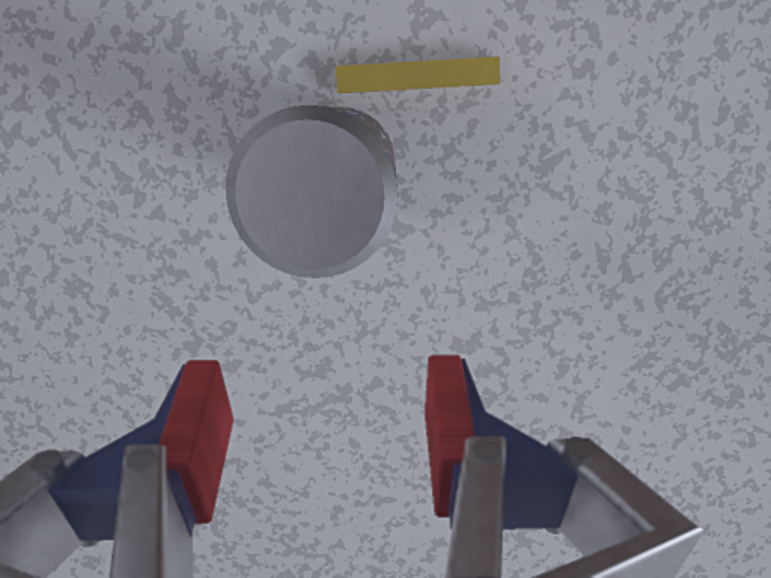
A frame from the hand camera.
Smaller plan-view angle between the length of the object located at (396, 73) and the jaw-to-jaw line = 2 degrees
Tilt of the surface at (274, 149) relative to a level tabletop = 0 degrees
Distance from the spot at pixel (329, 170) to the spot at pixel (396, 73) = 13.0 centimetres
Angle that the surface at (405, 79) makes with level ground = 0 degrees
